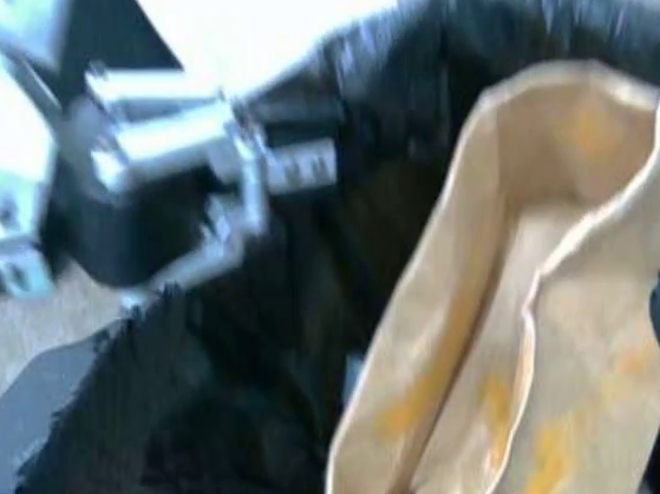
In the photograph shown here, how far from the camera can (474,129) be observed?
0.220m

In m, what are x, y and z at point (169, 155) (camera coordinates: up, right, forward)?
(0.022, -0.052, 0.196)

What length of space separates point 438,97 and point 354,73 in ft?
0.113

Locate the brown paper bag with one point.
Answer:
(528, 355)

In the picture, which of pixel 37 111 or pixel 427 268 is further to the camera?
pixel 427 268

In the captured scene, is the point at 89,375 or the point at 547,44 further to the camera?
the point at 547,44

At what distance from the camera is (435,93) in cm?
22.7

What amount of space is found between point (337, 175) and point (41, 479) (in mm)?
170

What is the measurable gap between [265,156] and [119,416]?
130mm

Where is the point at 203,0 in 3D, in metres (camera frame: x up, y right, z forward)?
(0.145, -0.097, 0.473)

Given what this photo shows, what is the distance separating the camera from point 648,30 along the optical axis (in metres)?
0.186

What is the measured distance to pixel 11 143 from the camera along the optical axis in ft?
0.606

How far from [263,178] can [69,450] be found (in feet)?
0.467

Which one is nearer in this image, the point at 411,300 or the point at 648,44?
the point at 648,44

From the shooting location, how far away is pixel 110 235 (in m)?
0.192

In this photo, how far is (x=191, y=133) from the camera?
0.660 feet

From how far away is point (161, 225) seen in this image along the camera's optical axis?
197 mm

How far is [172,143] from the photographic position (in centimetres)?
19.7
